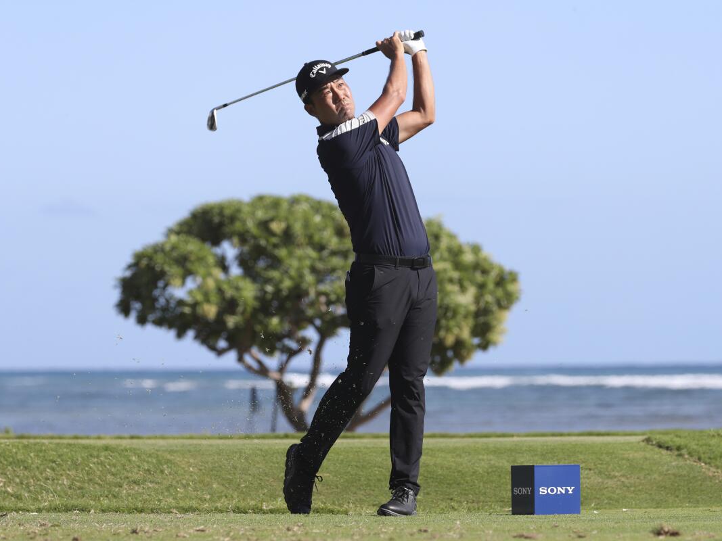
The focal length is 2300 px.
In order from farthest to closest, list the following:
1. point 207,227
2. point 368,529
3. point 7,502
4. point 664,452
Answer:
1. point 207,227
2. point 664,452
3. point 7,502
4. point 368,529

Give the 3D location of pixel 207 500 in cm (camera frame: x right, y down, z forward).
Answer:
(-127, 191, 1899)

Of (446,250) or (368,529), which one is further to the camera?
(446,250)

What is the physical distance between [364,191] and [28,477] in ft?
27.3

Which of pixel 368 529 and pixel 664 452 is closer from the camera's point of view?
pixel 368 529

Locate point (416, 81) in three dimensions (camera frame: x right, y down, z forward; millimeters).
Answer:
(330, -1123, 13631)

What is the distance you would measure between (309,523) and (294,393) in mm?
34765

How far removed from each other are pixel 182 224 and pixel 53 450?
1034 inches

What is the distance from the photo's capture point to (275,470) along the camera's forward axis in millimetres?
21132

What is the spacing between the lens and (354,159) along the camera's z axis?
41.1 feet

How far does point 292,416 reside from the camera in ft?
112

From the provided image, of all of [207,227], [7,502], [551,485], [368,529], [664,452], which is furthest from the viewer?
[207,227]

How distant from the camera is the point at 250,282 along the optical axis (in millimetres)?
44737

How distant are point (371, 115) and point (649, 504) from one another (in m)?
8.40

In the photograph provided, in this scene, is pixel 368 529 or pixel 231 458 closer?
pixel 368 529

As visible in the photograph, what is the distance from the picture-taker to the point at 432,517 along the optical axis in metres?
13.1

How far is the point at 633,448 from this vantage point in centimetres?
2373

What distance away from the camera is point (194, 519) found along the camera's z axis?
43.6ft

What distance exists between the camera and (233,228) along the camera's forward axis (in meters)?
45.6

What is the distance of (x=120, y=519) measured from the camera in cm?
1381

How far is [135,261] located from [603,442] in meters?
23.2

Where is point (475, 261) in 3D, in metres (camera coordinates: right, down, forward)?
(2.38, -0.19, 47.83)

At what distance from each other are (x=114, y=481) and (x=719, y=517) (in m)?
8.22
